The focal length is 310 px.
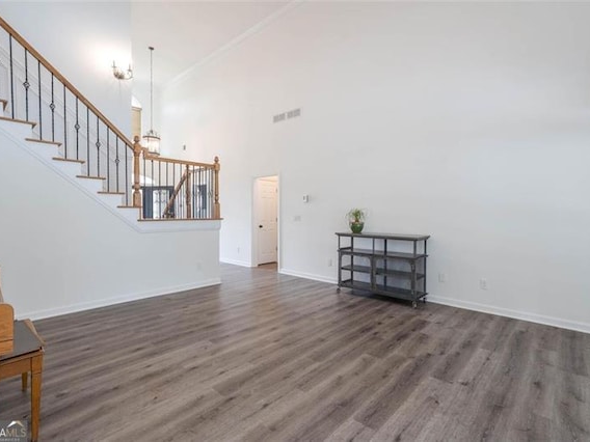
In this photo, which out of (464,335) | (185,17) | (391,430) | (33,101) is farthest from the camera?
(185,17)

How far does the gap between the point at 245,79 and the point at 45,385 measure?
7094 mm

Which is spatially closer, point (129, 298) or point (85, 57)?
point (129, 298)

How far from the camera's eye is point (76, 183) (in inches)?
165

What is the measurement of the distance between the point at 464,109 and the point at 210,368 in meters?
4.59

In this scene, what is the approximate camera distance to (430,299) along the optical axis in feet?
15.8

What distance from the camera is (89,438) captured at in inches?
73.9

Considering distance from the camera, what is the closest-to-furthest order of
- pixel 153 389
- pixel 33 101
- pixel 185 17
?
pixel 153 389, pixel 33 101, pixel 185 17

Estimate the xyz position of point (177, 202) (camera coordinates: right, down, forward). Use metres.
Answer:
(-2.77, -0.43, 7.33)

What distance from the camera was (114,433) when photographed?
75.8 inches

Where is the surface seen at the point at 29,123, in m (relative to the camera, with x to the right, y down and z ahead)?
(-3.20, -1.17, 3.77)

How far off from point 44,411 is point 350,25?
21.4ft

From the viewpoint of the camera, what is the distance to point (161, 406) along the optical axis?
2205mm

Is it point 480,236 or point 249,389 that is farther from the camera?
point 480,236

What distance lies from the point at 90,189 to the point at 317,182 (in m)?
3.79

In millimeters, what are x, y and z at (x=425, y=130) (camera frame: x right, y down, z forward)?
(1998, -1396, 4793)

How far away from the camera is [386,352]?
3.09m

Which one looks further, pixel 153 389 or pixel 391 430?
pixel 153 389

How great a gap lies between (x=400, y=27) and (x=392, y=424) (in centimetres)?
544

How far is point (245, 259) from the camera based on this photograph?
7883mm

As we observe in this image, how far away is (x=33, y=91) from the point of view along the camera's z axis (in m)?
5.25

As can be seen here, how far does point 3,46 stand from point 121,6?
221 centimetres

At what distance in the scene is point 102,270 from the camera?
4.48 meters
